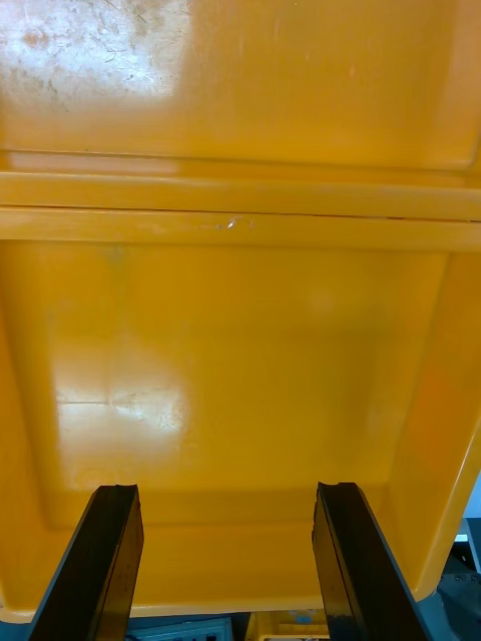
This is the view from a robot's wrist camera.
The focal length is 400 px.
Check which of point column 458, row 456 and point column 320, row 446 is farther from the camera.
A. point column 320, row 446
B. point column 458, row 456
A
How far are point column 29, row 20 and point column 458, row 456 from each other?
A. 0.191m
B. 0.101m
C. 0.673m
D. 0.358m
D
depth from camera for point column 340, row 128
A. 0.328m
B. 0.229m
B
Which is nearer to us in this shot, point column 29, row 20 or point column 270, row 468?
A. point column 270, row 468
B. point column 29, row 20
B
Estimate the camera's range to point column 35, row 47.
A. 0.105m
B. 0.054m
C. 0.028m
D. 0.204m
D
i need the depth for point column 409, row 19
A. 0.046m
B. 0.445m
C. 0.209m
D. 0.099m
C
